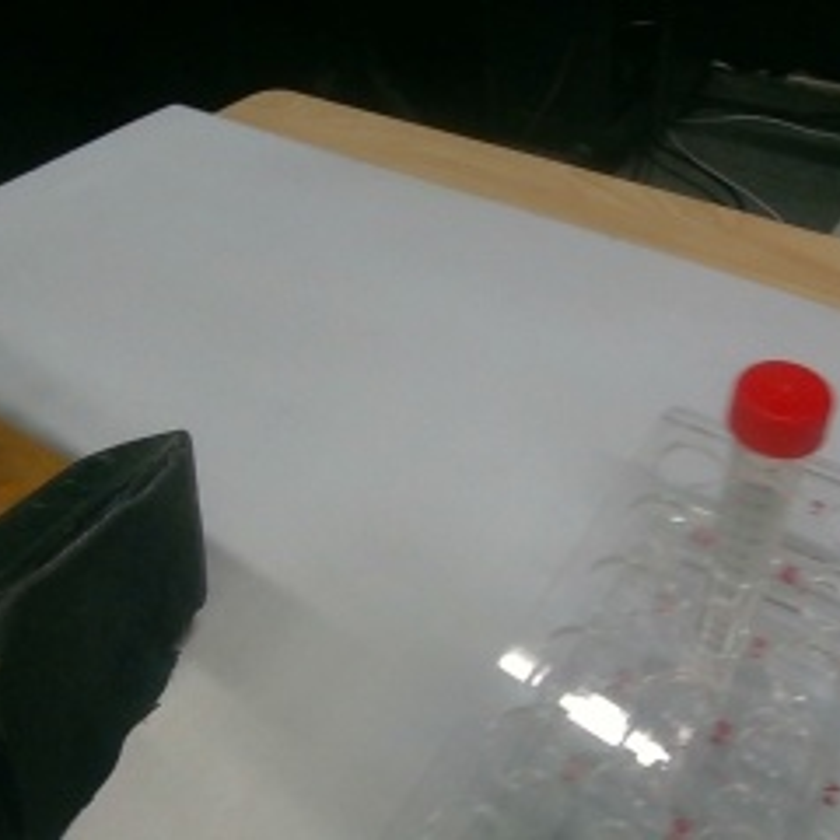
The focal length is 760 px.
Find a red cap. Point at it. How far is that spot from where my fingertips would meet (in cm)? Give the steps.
Where the fingertips would meet: at (552, 463), depth ≈ 11.2 cm
Red cap: at (785, 397), depth ≈ 15.9 cm
Forward = object depth − fingertip depth = 15.9 − 11.2 = 4.7 cm
Right of the fingertips ≈ 5.2 cm
Down from the fingertips ≈ -1.1 cm
Distance = √(forward² + right² + down²) = √(4.7² + 5.2² + (-1.1)²) = 7.1 cm
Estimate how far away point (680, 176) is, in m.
1.715
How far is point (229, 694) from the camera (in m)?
0.254
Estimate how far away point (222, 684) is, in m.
0.256
